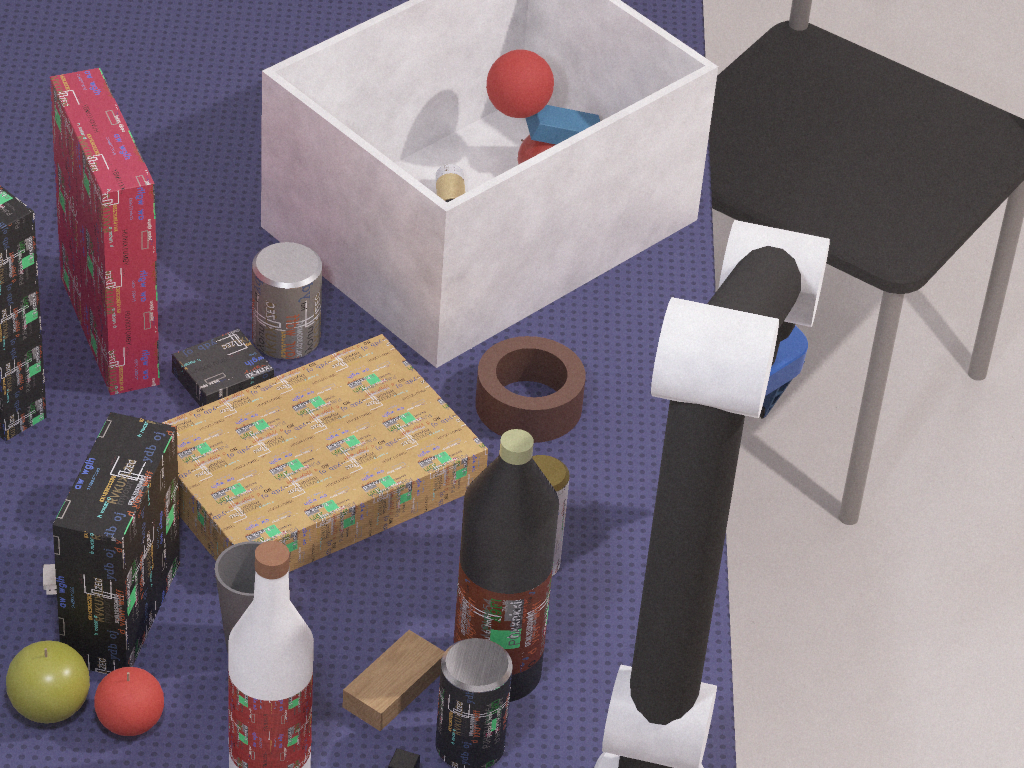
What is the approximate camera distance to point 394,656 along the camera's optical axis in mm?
2858

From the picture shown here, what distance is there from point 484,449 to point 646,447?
0.196 m

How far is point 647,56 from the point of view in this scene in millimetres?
3326

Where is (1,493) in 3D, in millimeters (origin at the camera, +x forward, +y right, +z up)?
(3019, -520, -112)

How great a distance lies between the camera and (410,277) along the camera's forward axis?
315.5 centimetres

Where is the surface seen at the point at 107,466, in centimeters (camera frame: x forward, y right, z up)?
(278.4, -38.0, -7.8)

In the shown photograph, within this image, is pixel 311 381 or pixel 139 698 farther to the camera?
pixel 311 381

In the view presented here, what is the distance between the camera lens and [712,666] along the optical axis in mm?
2908

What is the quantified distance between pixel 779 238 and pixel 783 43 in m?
1.542

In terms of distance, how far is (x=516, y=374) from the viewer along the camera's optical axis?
3.180 m

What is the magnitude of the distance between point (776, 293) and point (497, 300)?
688 mm

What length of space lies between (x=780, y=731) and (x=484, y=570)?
1.224 metres

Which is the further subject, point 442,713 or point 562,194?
point 562,194

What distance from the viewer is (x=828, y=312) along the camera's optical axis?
4478 mm

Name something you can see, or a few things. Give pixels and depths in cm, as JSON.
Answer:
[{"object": "box", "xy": [322, 455], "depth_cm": 300.9}]

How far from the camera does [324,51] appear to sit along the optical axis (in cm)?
323.9

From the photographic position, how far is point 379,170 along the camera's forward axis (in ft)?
10.199

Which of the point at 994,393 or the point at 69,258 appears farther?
the point at 994,393
